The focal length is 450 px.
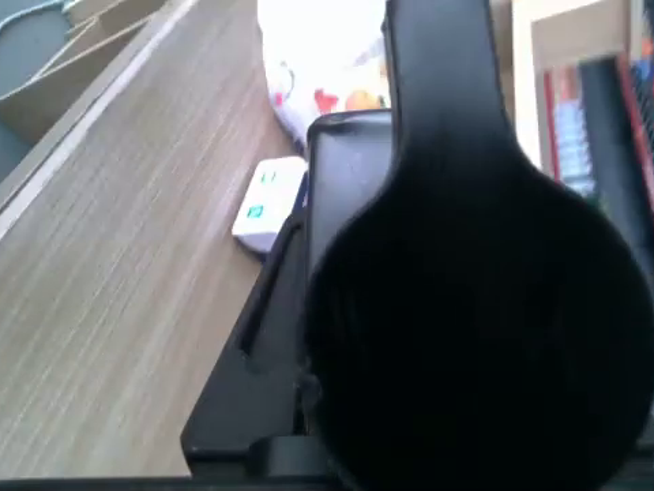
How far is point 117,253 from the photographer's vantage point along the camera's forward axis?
0.329 m

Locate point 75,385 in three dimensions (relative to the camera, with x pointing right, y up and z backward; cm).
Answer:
(-16.2, -9.0, -29.3)

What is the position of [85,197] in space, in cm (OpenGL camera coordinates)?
(-16.6, 3.3, -31.1)

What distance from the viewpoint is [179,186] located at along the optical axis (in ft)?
1.270

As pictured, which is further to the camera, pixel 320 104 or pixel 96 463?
pixel 320 104

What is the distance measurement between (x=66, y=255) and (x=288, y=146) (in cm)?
31.3

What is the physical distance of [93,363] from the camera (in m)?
0.304

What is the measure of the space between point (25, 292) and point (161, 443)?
0.500ft

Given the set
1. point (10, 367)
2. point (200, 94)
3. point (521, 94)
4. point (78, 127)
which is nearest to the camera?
point (10, 367)

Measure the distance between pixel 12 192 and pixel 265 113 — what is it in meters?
0.282

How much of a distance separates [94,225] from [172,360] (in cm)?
12.2

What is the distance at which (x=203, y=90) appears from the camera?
16.89 inches

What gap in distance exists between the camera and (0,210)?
0.921ft

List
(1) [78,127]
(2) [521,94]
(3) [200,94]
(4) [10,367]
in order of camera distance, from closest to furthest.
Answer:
(4) [10,367]
(1) [78,127]
(3) [200,94]
(2) [521,94]

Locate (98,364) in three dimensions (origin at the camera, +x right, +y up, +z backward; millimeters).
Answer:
(-155, -81, -308)

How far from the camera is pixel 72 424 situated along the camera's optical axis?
28.9 centimetres

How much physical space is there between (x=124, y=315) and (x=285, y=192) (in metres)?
0.185

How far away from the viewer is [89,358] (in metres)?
0.303

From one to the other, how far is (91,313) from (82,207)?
72mm

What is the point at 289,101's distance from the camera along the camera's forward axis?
48.9 cm

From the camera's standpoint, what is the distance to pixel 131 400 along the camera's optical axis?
1.070 feet

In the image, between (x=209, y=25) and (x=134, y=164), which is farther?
(x=209, y=25)

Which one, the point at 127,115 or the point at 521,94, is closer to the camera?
the point at 127,115
